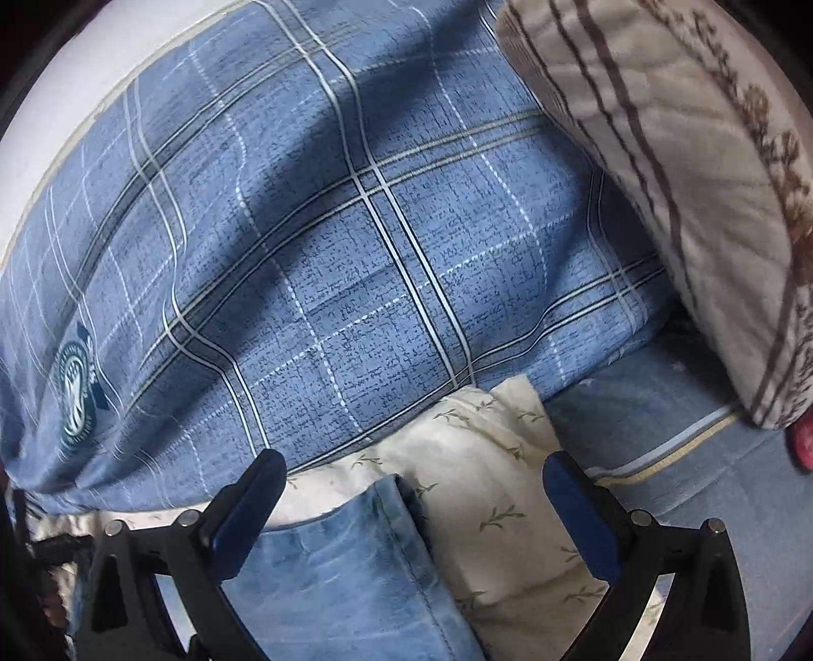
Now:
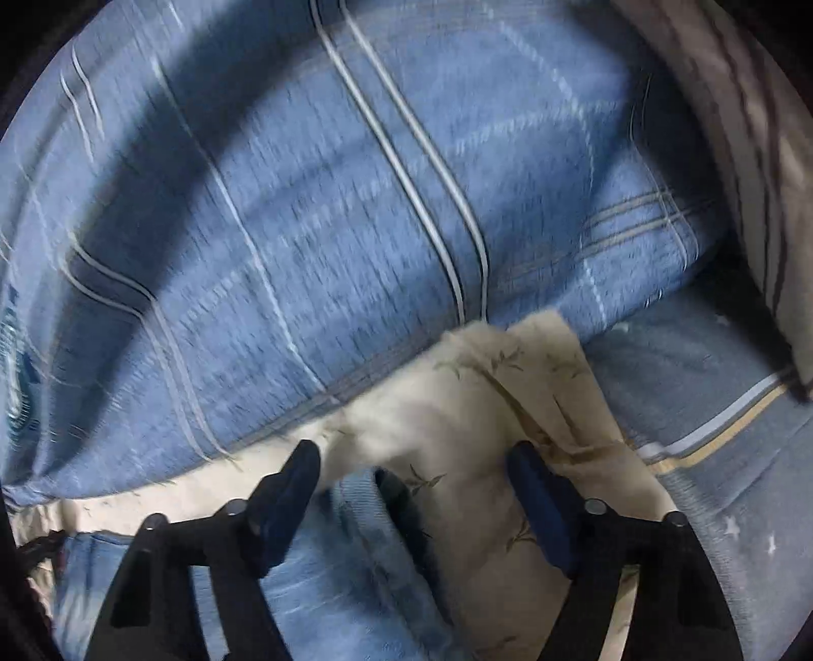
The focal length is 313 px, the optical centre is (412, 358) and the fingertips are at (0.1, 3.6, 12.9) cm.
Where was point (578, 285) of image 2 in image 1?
[544, 355]
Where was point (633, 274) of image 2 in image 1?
[587, 343]
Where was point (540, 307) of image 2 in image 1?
[515, 374]
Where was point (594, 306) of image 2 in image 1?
[556, 370]
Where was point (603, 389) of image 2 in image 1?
[559, 429]
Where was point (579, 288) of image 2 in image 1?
[545, 357]
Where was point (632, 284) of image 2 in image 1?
[585, 351]
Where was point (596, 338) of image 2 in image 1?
[560, 394]
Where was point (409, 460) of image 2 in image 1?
[416, 475]
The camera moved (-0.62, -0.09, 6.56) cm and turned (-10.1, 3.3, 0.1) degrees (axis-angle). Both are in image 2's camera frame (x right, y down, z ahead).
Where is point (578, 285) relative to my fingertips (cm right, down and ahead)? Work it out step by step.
Match in image 1: (544, 355)
Lens distortion: too large to triangulate
Estimated depth ~ 14.1 cm
Right of the camera ~ 8.5 cm
Down from the camera ~ -3.7 cm
Offset = (right, down, depth) - fingertips = (8.5, -3.7, 14.1) - (0.1, 3.6, 12.9) = (8.4, -7.3, 1.2) cm
Between the fingers? no
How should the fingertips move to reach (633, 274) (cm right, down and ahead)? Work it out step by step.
Match in image 1: (587, 343)
Lens distortion: too large to triangulate
Estimated depth ~ 13.6 cm
Right of the camera ~ 12.2 cm
Down from the camera ~ -4.6 cm
Offset = (right, down, depth) - fingertips = (12.2, -4.6, 13.6) - (0.1, 3.6, 12.9) = (12.1, -8.2, 0.7) cm
Between the fingers? no
